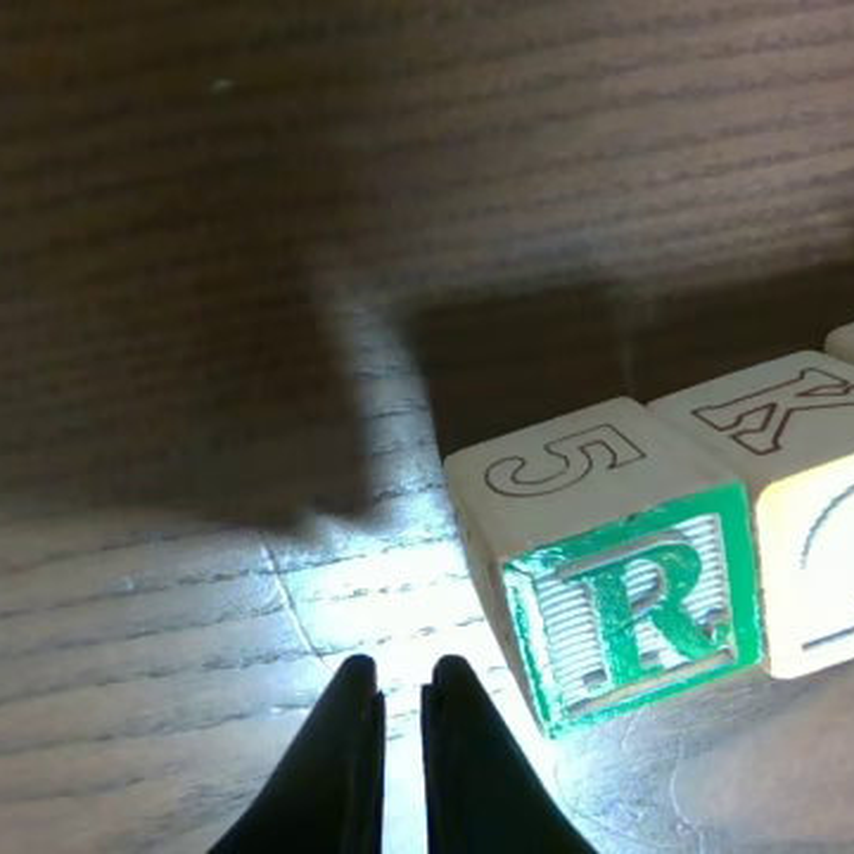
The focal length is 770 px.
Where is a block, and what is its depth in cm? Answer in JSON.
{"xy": [598, 508], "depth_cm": 8.8}
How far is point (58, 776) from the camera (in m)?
0.12
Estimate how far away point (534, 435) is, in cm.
10.9
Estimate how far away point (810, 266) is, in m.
0.11
